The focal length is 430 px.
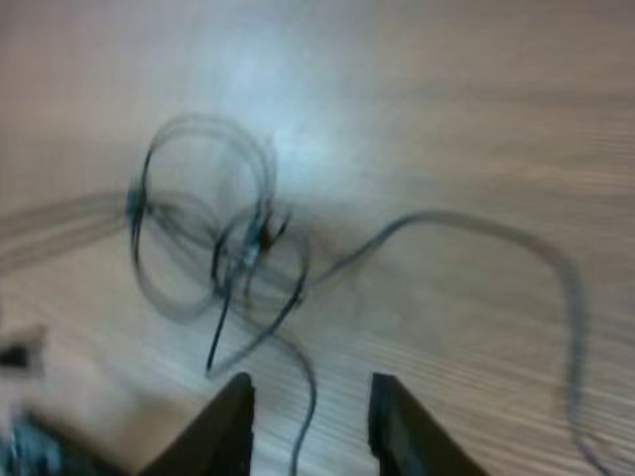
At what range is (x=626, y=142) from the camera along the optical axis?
24.9 centimetres

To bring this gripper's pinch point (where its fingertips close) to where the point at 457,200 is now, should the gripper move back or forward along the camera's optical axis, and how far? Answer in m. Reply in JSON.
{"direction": "forward", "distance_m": 0.198}

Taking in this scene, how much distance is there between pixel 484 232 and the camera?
286 mm

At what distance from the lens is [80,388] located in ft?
1.61

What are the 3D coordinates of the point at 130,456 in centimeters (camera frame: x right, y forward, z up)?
(-20.1, 45.8, -23.5)

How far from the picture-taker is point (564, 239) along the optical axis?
10.44 inches

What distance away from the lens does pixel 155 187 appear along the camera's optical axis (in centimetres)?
42.3

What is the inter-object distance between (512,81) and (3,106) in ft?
1.94

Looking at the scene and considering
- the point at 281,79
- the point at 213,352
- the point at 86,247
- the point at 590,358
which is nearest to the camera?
the point at 590,358

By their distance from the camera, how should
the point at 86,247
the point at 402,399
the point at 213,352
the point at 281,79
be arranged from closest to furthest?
the point at 402,399
the point at 281,79
the point at 213,352
the point at 86,247

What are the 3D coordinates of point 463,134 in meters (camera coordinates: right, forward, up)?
(0.099, 0.290, 0.070)

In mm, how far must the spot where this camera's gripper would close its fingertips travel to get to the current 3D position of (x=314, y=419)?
282

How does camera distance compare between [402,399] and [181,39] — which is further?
[181,39]

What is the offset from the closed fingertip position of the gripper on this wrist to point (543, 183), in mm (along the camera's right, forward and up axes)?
(143, 174, 69)

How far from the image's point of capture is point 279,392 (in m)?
0.37

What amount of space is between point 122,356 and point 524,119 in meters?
0.44

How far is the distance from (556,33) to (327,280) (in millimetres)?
227

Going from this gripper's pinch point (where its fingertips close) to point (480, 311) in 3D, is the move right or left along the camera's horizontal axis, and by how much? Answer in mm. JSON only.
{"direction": "right", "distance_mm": 111}

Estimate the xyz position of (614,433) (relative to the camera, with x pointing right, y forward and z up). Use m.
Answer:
(0.180, 0.257, -0.118)

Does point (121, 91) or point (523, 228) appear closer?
point (523, 228)

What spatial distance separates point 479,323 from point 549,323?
0.04m

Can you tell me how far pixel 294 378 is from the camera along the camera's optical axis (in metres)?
0.36

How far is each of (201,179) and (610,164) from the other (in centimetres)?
31.5

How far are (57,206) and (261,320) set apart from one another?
0.30m

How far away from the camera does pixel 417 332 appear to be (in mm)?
309

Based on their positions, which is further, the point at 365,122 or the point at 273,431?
the point at 273,431

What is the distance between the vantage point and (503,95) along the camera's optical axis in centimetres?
27.8
